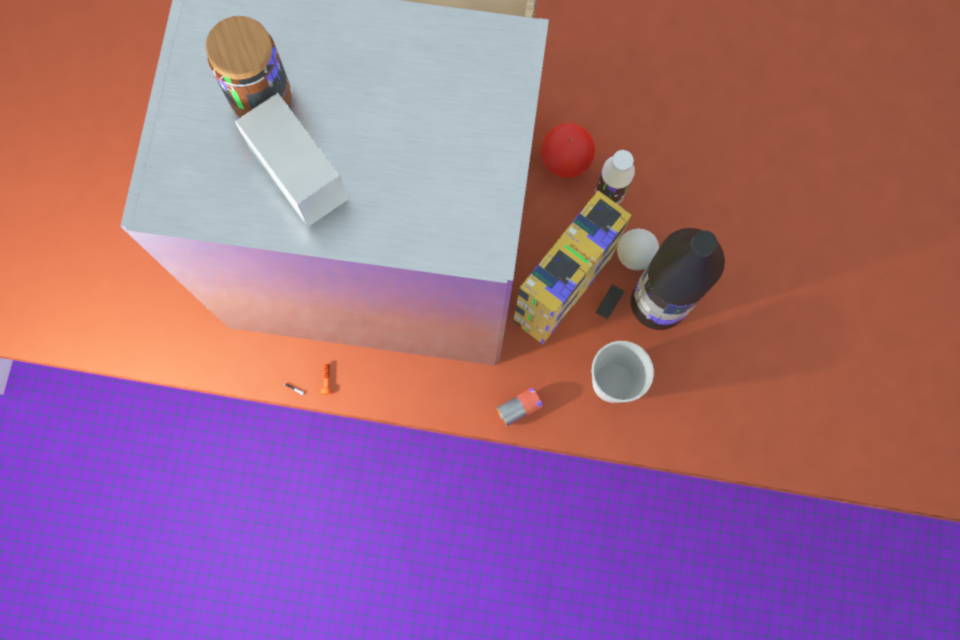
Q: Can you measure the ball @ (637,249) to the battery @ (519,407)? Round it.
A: 0.3 meters.
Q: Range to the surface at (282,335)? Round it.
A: 1.5 meters.
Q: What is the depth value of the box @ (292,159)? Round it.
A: 1.0 meters.
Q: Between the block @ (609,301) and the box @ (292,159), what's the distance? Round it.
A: 0.7 meters.
